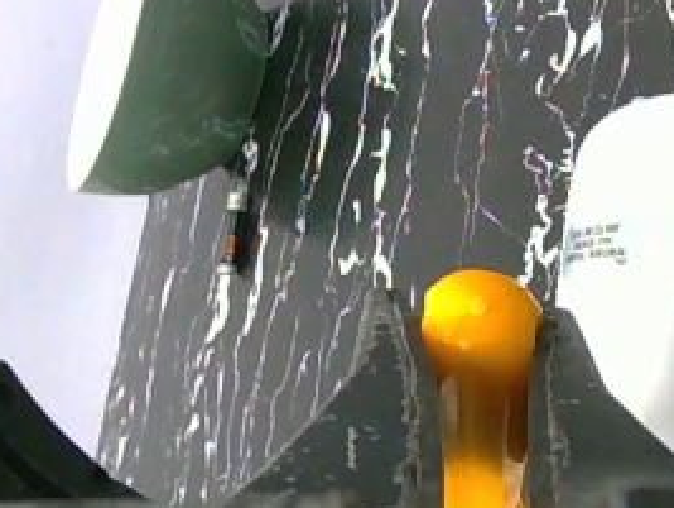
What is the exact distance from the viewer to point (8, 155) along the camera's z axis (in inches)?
30.07

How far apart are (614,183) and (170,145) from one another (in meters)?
0.359

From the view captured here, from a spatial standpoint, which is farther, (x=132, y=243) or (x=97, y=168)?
(x=132, y=243)

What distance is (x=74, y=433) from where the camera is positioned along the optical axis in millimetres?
772

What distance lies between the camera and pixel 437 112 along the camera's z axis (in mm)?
337

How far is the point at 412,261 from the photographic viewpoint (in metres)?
0.331

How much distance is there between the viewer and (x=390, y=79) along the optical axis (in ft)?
1.252

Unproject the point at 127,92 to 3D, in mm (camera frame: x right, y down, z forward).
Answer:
(-98, -78, 493)

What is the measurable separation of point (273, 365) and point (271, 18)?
215 millimetres

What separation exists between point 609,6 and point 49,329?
1.953ft

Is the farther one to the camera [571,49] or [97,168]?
[97,168]

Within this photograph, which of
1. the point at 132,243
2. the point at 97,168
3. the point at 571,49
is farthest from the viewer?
the point at 132,243

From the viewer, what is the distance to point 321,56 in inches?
18.24

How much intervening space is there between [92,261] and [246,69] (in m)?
0.295

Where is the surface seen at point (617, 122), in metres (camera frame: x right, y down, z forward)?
(0.061, -0.029, 0.210)

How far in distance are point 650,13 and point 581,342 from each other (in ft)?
0.469

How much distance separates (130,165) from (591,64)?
0.320 m

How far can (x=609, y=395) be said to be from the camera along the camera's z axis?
10.1cm

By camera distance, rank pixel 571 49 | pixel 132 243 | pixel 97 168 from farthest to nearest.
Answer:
pixel 132 243 > pixel 97 168 > pixel 571 49

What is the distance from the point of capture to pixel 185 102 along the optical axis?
1.695ft

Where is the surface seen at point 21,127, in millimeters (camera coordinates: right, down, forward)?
(-226, -93, 767)

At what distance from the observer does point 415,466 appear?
0.090 metres
